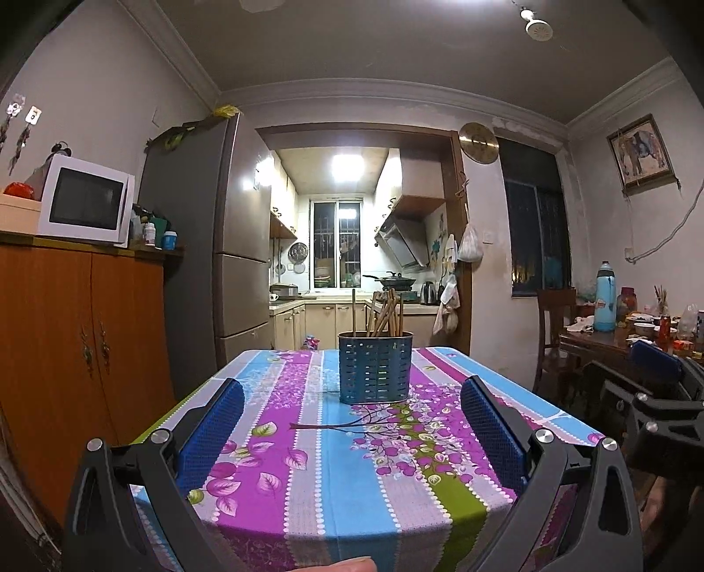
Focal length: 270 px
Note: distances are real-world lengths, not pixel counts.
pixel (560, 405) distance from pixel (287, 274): 358 cm
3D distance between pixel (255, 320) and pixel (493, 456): 139 cm
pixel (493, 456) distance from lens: 8 cm
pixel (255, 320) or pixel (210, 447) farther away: pixel (255, 320)
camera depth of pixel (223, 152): 99 cm
